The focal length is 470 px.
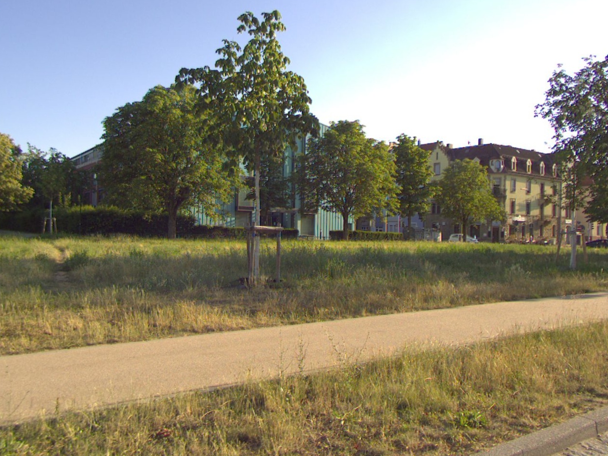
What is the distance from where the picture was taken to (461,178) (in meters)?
52.2

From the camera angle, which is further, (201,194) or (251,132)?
(201,194)

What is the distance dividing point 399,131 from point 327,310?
4370 cm

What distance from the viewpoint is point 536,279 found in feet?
41.5

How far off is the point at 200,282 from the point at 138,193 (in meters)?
21.2

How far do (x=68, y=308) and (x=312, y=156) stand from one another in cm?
3692

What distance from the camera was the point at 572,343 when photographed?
653 cm

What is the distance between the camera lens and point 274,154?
1034 centimetres

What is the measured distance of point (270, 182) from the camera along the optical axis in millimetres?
38266

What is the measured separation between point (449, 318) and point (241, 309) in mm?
3374

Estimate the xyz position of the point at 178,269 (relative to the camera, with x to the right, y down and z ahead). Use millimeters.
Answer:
(-3145, 992, 11532)

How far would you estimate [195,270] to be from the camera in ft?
32.6

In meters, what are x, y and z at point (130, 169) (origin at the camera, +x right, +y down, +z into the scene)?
(-12.37, -3.99, 32.52)

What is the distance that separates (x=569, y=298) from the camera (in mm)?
10785

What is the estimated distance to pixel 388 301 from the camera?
28.6 feet

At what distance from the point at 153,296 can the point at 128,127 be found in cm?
2405

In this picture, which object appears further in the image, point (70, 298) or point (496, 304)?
point (496, 304)

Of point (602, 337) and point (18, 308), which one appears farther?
point (602, 337)

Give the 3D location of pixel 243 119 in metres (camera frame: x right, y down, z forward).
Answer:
(-0.98, -1.69, 7.56)

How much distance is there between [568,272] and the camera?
48.4 ft

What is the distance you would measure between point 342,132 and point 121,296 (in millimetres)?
36424

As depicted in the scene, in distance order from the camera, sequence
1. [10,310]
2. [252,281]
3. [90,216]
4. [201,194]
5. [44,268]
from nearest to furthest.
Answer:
[10,310]
[252,281]
[44,268]
[201,194]
[90,216]

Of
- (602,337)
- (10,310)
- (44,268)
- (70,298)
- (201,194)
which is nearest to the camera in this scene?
(10,310)
